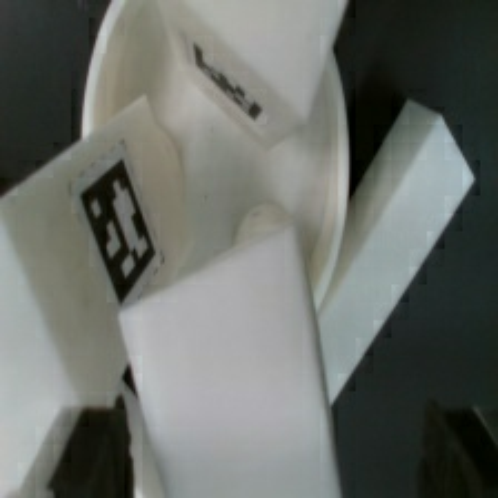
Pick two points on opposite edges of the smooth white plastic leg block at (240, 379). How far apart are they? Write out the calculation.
Actual size ≈ 3.5 cm
Edge pixels: (143, 404), (318, 360)
Apparent size = sqrt((318 - 143)^2 + (404 - 360)^2) = 180 px
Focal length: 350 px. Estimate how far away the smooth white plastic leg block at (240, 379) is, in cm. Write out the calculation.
Distance = focal length * actual size / apparent size = 350 * 3.5 / 180 = 6.8 cm
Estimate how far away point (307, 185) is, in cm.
15.4
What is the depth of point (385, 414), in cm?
18.8
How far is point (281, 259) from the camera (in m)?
0.064
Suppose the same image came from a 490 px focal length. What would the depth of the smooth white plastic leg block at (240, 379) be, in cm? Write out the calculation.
Distance = focal length * actual size / apparent size = 490 * 3.5 / 180 = 9.5 cm
